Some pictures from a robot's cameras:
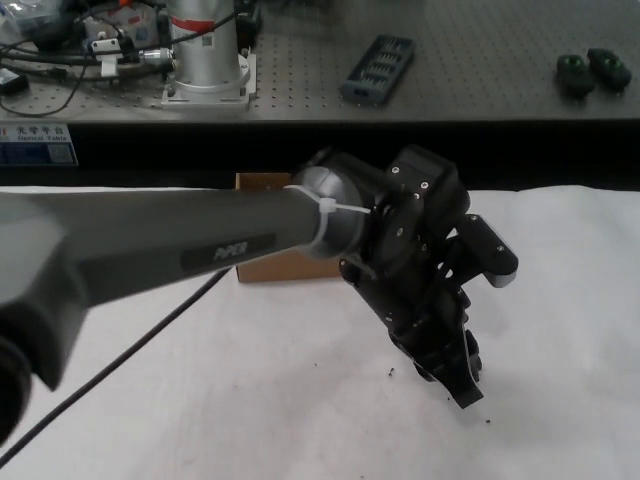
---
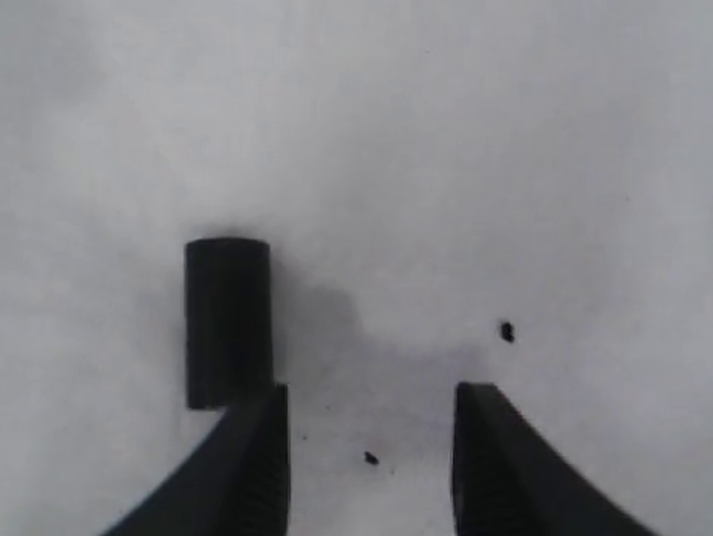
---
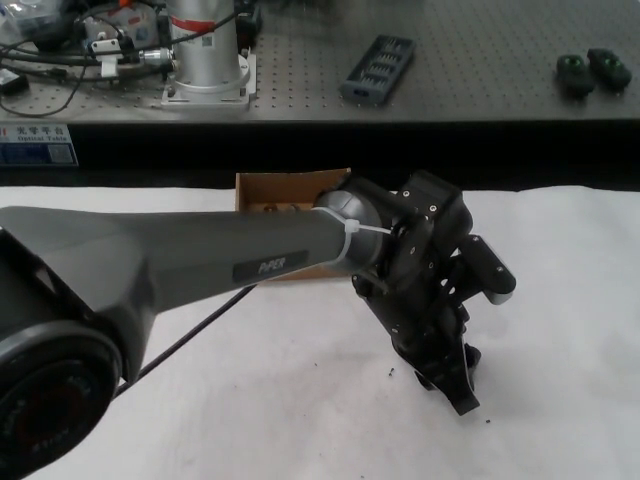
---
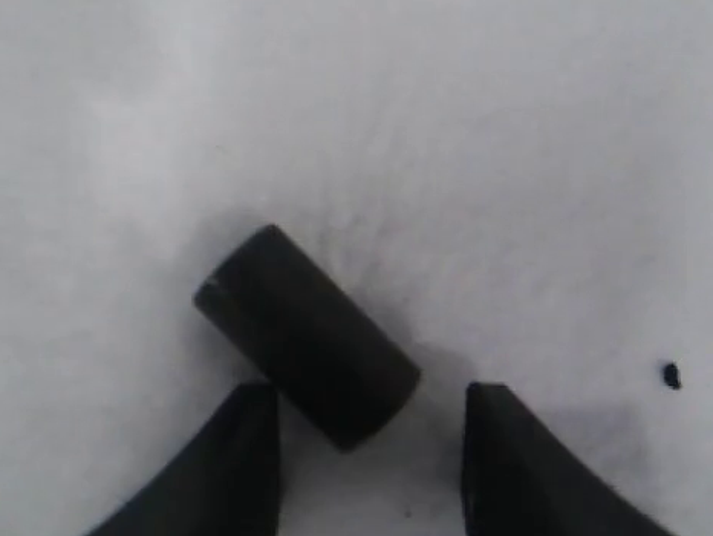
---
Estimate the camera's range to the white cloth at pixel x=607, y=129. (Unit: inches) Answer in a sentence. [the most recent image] The distance from the camera to the white cloth at pixel x=607, y=129 comes out to 5.0 inches.
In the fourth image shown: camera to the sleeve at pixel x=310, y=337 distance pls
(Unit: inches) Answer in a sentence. Relative to the camera, the sleeve at pixel x=310, y=337 sits at a depth of 4.2 inches.
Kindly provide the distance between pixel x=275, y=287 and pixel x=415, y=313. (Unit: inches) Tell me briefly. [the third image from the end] The distance from pixel x=275, y=287 to pixel x=415, y=313 is 1.2 inches.
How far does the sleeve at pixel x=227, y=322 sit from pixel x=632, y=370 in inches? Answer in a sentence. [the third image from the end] A straight line from pixel x=632, y=370 to the sleeve at pixel x=227, y=322 would be 3.6 inches long.
